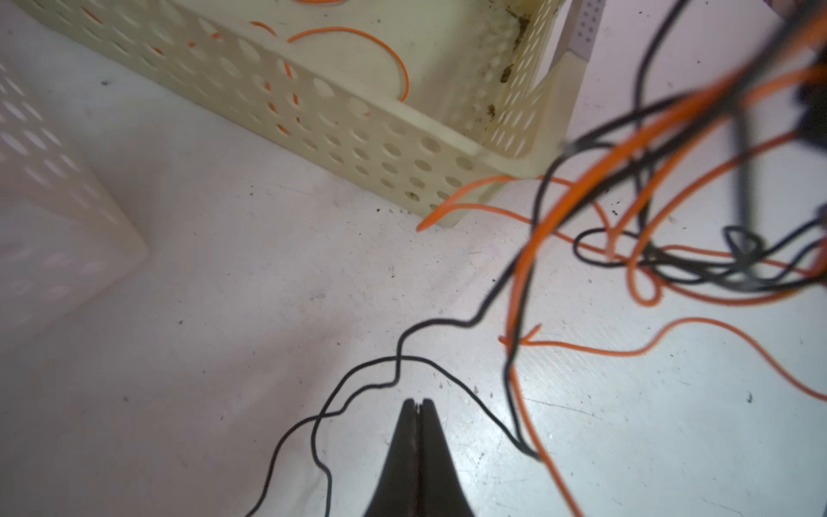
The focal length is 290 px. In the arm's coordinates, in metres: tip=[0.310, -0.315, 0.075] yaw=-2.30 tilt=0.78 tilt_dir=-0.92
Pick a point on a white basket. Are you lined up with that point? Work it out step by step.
White basket: pixel (73, 244)
Spot straight below the gripper: (391, 393)
Gap right in the image ≈ -0.124 m
Gap up in the image ≈ 0.056 m
Image right, in the arm's axes = (cos(yaw), sin(yaw)) = (cos(-2.30), sin(-2.30)) = (-0.666, -0.746)
Image up, in the arm's axes = (-sin(yaw), cos(yaw)) = (0.746, -0.666)
Move = gap right × image right + gap up × image up = -0.124 × (-0.666, -0.746) + 0.056 × (0.746, -0.666) = (0.124, 0.055) m
Target = tip + move = (0.310, -0.315) + (0.124, 0.055) = (0.434, -0.260) m
Distance to move = √(0.124² + 0.055²) = 0.136 m
Lined up (within 0.02 m)? 0.136 ≥ 0.02, so no
